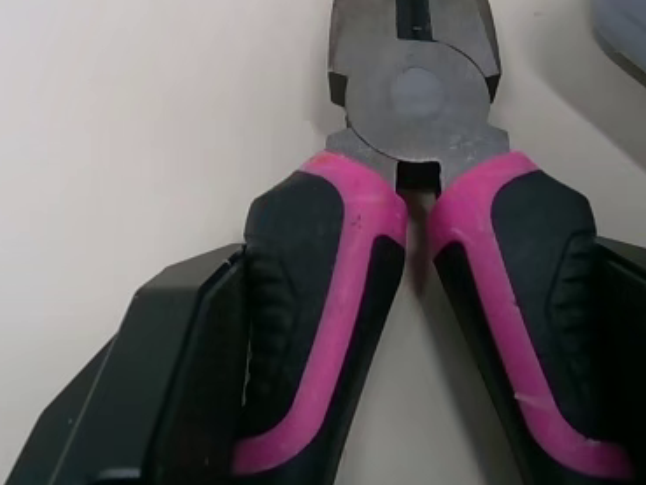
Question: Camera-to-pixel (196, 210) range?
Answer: ~103 millimetres

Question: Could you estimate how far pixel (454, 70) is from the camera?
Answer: ~100 millimetres

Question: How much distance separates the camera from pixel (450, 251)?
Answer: ~89 millimetres

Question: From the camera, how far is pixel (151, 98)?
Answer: ~114 millimetres

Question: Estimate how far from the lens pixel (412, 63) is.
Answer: ~102 millimetres

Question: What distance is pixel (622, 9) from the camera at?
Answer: ~94 millimetres

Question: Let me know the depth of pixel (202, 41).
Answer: ~117 millimetres

